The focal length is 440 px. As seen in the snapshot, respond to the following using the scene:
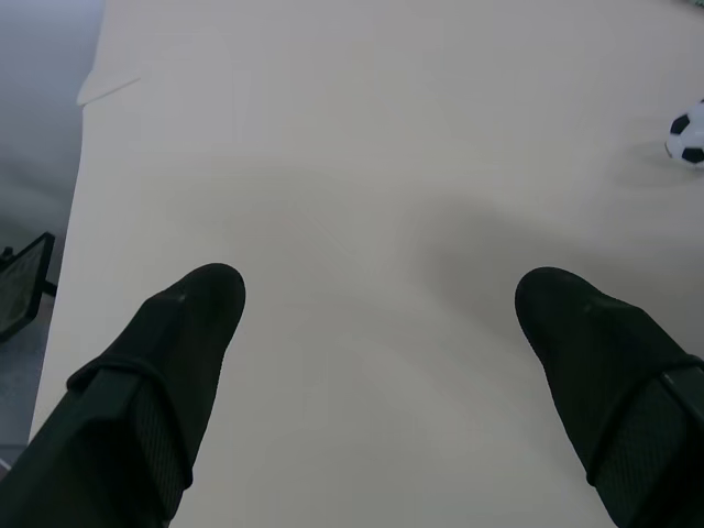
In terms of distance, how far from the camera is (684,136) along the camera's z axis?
0.519 ft

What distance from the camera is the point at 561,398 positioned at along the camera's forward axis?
0.275 ft

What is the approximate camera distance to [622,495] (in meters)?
0.066

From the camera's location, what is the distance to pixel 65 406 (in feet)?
0.197

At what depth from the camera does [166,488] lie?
65mm

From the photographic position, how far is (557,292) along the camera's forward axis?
8.9cm

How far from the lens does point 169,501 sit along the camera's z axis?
0.066m

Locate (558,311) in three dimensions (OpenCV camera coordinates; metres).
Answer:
(0.041, 0.009, 0.086)

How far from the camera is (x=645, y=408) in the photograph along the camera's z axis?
6.3 cm

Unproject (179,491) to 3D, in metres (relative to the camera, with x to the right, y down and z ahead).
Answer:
(-0.028, 0.036, 0.069)

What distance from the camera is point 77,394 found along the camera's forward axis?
62 mm

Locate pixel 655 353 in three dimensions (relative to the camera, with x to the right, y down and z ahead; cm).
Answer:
(4.5, 1.3, 6.4)
